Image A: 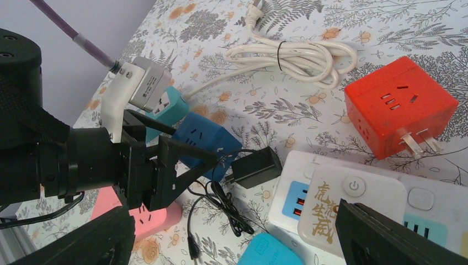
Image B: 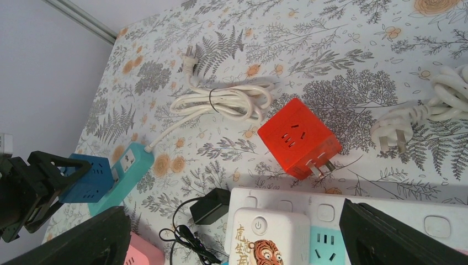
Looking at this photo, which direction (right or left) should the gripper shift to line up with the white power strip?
right

